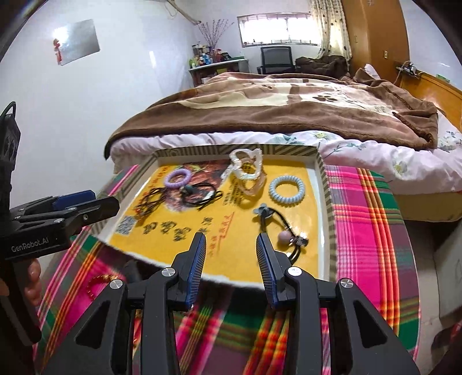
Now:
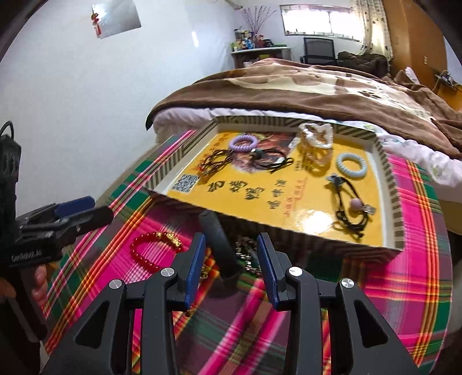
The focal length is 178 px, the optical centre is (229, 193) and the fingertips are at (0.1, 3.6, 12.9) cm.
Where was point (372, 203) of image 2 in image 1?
[306, 232]
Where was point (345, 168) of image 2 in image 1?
[278, 195]
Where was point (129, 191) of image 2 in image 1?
[84, 233]
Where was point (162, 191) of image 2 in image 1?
[107, 235]
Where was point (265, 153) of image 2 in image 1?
[196, 187]
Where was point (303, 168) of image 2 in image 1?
[231, 201]
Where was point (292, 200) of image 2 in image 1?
[216, 238]
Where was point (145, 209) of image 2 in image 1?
[96, 251]
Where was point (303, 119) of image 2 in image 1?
[236, 145]
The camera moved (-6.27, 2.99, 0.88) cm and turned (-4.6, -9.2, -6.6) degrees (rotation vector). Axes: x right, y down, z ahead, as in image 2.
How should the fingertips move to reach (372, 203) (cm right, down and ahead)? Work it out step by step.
Same point in image 1: (306, 232)
Lens distortion: too large to triangulate
Estimated depth: about 17.3 cm
Right of the camera: about 18.3 cm
Down from the camera: about 1.3 cm
Offset = (right, down, depth) - fingertips = (18.3, 1.3, 17.3) - (0.1, 3.6, 12.9) = (18.2, -2.3, 4.4) cm
Between the fingers? no
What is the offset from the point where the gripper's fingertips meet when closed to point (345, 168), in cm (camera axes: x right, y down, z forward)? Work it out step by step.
Same point in image 1: (278, 195)
Lens distortion: too large to triangulate
Estimated depth: about 21.1 cm
Right of the camera: about 16.4 cm
Down from the camera: about -3.5 cm
Offset = (right, down, depth) - fingertips = (16.4, -3.5, 21.1) - (0.1, 3.6, 12.9) = (16.3, -7.1, 8.2) cm
Between the fingers? no
